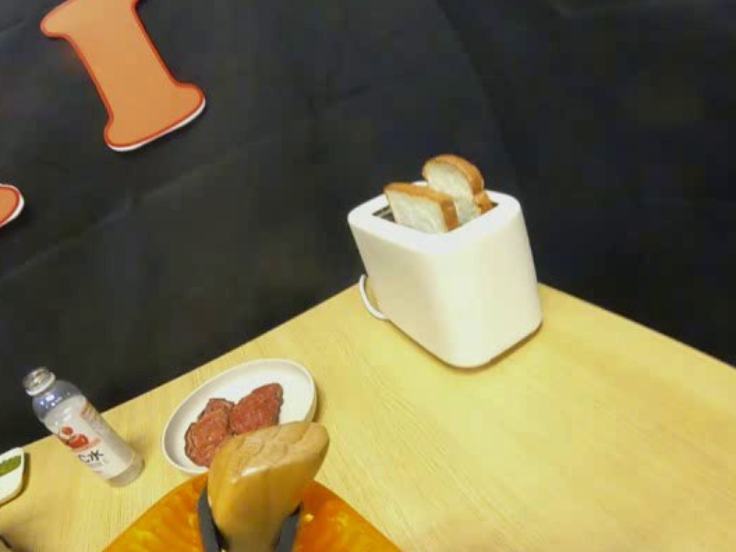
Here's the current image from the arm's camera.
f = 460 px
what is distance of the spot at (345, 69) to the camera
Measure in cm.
66.3
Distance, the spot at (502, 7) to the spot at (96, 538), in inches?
40.5
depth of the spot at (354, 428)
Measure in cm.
44.0
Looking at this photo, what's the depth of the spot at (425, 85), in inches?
29.0
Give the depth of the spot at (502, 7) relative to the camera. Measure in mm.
595
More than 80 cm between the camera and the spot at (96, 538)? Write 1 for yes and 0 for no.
0
